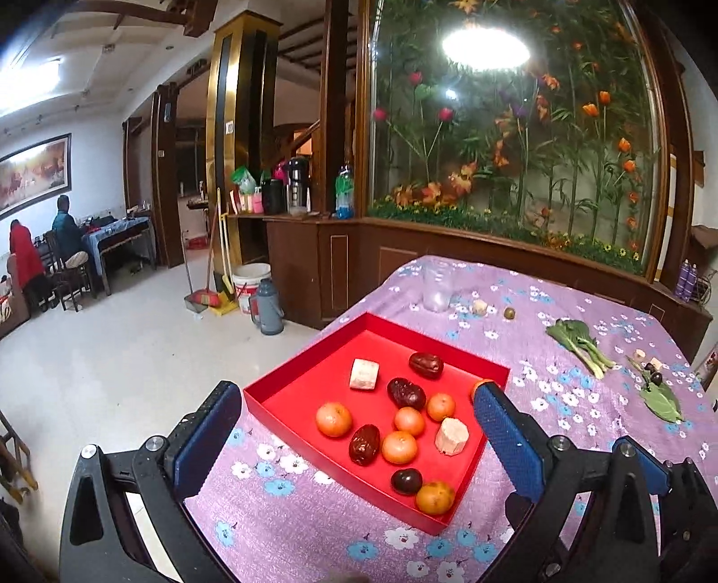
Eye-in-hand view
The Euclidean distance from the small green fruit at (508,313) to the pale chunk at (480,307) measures 2.5 inches.
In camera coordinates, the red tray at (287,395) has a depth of 12.0 inches.
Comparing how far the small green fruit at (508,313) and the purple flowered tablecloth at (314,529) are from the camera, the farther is the small green fruit.
